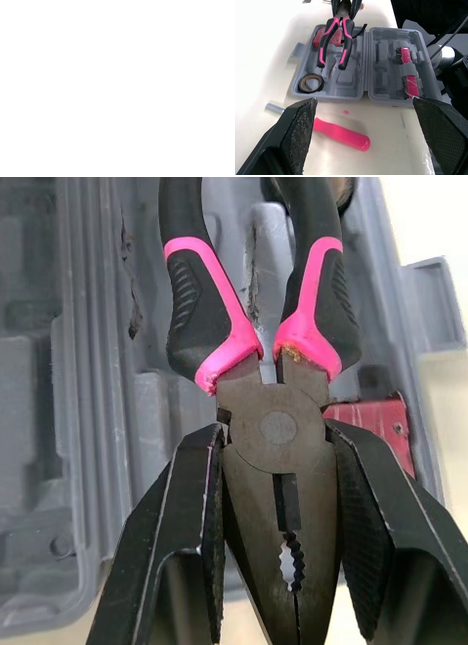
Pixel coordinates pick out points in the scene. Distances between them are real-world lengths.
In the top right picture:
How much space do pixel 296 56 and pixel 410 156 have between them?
0.843 feet

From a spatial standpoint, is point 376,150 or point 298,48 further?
point 298,48

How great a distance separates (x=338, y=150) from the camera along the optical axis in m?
0.20

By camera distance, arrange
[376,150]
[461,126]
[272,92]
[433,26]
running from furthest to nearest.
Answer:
[433,26] → [272,92] → [376,150] → [461,126]

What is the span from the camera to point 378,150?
0.20 m

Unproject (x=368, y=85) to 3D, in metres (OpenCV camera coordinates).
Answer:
(0.028, -0.003, 0.238)

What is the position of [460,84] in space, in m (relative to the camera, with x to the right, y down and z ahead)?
(0.255, -0.008, 0.331)

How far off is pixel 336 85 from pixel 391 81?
9.6 centimetres

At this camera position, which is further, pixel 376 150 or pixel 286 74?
pixel 286 74

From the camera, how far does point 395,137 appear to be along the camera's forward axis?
207 millimetres

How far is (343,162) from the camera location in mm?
190

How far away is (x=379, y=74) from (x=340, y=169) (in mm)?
163

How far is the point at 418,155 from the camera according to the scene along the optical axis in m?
0.19

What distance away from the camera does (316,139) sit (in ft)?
0.67

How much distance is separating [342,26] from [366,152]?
196 mm

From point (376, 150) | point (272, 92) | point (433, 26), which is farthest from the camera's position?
point (433, 26)

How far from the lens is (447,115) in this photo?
0.07 m

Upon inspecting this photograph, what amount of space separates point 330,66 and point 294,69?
0.07 metres

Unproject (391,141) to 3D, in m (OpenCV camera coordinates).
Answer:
(0.057, 0.077, 0.204)

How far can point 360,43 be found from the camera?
0.30 m

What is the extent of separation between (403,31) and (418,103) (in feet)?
0.89

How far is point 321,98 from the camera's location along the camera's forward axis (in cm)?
23.4

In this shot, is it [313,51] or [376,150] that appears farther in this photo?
[313,51]
